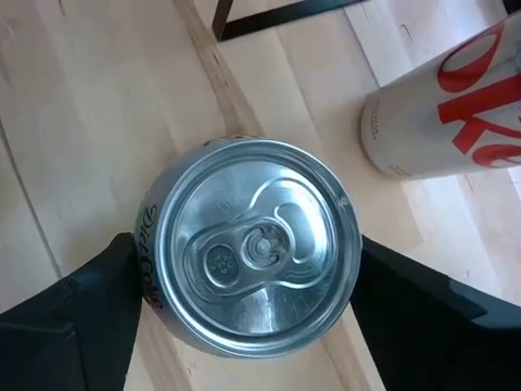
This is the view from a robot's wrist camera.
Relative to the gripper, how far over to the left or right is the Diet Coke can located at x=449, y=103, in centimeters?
Should be 9.2 cm to the right.
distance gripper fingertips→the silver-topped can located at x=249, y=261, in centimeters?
Something like 2.0 cm.
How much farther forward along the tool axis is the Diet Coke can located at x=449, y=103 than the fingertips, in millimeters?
65 mm in the pointing direction.
